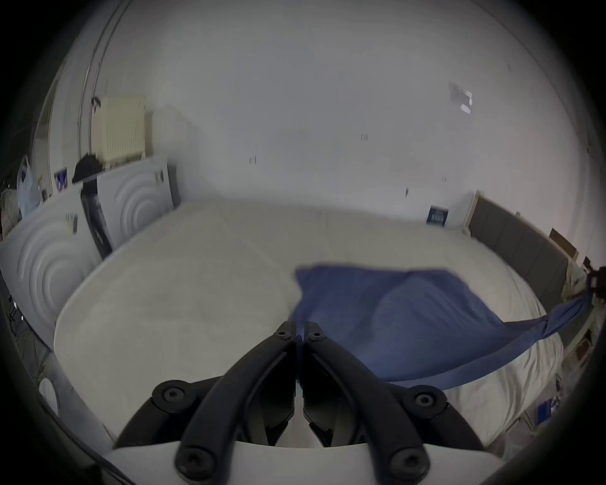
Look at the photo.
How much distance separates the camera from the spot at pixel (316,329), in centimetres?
about 9.5 centimetres
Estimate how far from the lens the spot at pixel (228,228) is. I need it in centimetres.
about 70.1 centimetres
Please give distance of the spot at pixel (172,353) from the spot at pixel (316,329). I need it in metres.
about 0.352 metres
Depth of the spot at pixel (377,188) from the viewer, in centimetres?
about 101.6 centimetres
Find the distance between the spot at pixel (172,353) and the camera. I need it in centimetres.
about 25.0 centimetres
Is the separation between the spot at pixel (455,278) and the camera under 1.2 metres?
yes
